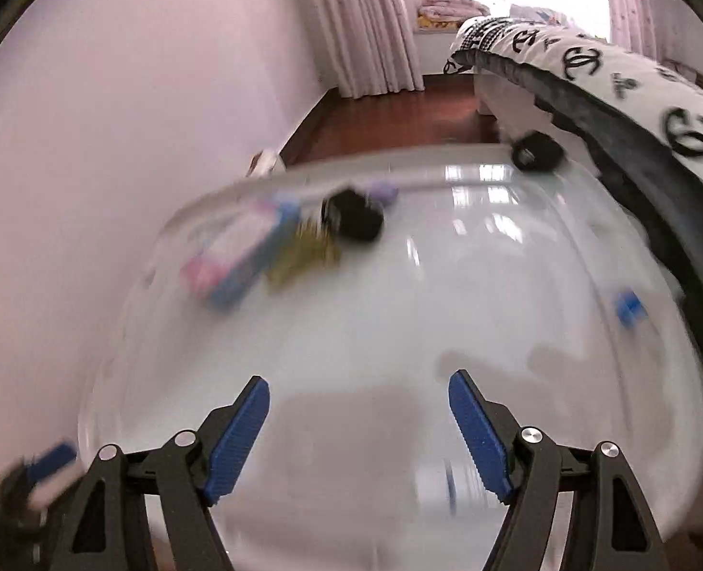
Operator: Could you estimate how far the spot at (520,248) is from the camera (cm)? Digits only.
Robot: 25
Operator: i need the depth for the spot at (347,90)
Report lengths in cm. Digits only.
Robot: 177
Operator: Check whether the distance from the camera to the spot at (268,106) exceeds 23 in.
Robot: Yep.
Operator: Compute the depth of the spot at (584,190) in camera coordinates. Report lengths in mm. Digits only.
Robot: 275
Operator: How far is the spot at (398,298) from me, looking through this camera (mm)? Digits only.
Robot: 251
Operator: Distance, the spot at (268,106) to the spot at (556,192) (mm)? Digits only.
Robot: 1248
